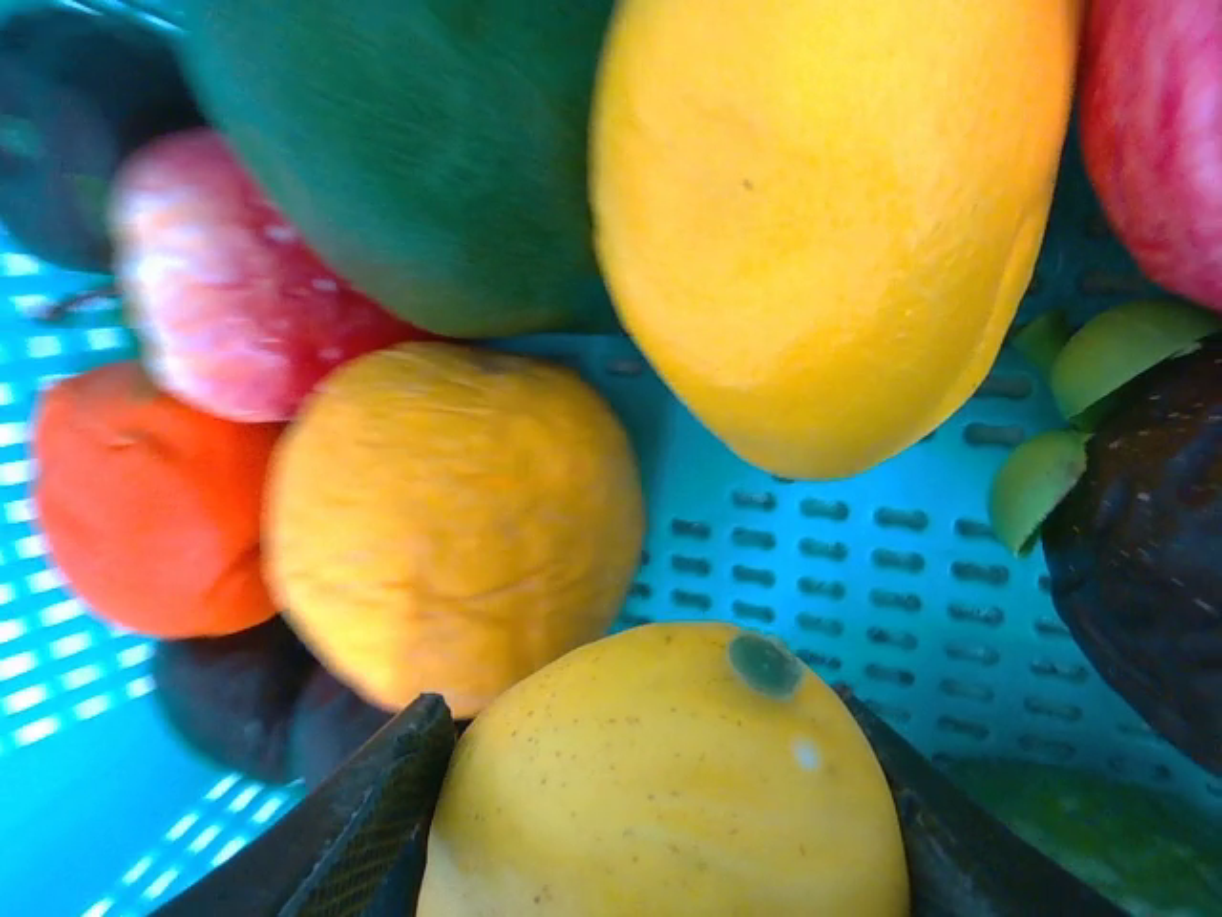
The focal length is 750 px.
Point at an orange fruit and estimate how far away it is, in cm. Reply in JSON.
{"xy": [455, 520], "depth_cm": 11.9}
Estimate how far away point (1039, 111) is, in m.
0.075
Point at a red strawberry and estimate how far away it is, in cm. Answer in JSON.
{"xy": [243, 319], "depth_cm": 14.6}
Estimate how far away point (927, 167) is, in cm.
7.5
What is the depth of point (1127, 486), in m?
0.086
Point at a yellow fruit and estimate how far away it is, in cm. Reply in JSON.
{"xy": [825, 172], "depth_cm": 7.8}
